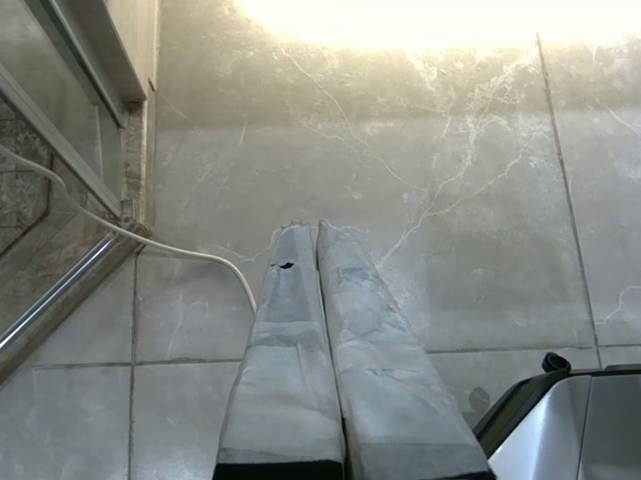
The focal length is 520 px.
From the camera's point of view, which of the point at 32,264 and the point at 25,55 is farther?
the point at 32,264

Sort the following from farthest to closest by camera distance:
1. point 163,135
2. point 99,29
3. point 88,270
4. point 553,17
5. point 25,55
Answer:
point 553,17 → point 163,135 → point 88,270 → point 99,29 → point 25,55

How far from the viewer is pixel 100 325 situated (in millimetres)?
621

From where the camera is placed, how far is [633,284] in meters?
0.697

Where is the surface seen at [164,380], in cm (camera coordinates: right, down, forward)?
(-19.2, 17.2, 60.9)

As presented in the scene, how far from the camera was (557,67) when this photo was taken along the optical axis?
0.785 meters

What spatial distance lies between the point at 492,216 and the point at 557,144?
0.142 m

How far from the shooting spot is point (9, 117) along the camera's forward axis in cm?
67.9

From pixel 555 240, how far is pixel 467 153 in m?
0.160

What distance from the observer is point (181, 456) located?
0.585 meters

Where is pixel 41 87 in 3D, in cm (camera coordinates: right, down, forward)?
(-23.6, -12.8, 42.0)

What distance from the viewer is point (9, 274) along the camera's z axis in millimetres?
613

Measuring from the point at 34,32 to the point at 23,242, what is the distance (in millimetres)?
293

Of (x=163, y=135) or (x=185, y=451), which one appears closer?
(x=185, y=451)

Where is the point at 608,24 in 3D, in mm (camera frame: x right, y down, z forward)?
(408, -308, 812)

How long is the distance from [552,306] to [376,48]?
42.5 centimetres

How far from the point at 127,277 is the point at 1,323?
0.156 metres

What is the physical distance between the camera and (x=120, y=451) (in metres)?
0.580

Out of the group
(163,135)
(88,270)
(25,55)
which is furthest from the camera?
(163,135)

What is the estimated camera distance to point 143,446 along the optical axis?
58.4 centimetres

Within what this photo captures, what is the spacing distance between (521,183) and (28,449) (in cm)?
70.7

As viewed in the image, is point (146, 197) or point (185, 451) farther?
point (146, 197)

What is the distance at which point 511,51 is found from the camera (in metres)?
0.786
